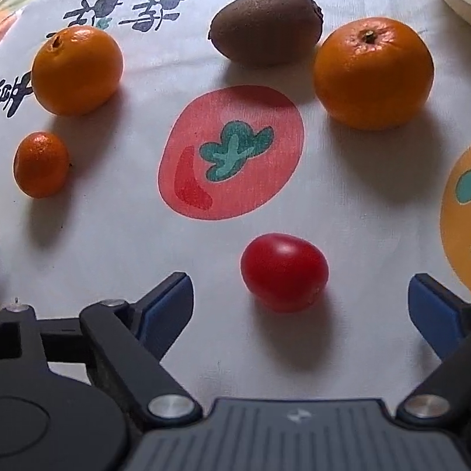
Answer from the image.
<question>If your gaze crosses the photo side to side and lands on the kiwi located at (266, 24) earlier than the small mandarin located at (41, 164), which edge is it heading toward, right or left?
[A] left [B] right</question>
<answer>[A] left</answer>
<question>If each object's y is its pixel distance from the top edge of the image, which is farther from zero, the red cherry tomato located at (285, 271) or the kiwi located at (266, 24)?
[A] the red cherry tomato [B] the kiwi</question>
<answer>[A] the red cherry tomato</answer>
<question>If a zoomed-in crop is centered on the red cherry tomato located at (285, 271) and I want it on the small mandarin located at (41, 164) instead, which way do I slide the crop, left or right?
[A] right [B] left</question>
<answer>[B] left</answer>
